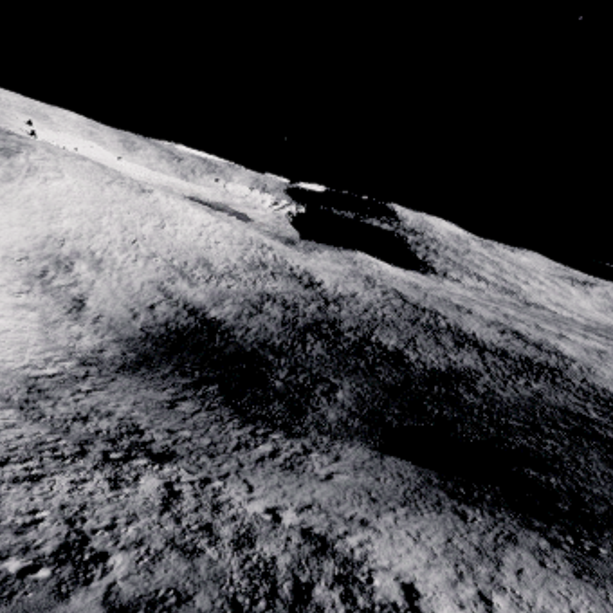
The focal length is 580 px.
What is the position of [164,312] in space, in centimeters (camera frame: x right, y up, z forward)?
(-1675, -124, 7454)

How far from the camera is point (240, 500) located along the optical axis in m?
26.6

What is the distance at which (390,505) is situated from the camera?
28.9m

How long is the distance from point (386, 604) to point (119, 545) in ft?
29.1

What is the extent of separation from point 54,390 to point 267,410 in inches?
613

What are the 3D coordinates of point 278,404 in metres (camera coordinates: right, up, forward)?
(-2.09, -8.75, 50.32)

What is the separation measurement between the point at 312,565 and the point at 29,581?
28.5 feet

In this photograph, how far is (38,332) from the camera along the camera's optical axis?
60341 millimetres

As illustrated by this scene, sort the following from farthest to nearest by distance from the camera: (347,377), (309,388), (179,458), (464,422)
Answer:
(347,377) > (309,388) > (464,422) > (179,458)

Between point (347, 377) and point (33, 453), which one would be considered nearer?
point (33, 453)

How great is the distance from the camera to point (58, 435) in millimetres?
33013

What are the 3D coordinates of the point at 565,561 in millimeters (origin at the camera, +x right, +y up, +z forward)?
(11449, -11360, 23420)

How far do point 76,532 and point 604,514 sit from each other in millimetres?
26740

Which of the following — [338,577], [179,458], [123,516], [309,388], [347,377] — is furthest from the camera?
[347,377]

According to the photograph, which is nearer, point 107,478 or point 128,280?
point 107,478

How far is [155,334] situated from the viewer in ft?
226

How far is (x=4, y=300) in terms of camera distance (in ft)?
212

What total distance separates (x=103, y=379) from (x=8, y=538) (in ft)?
111

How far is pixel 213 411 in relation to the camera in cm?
4616

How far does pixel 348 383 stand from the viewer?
193 ft

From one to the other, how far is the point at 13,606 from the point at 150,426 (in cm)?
2475

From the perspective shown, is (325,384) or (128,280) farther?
(128,280)

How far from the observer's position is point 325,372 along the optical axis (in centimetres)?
6179
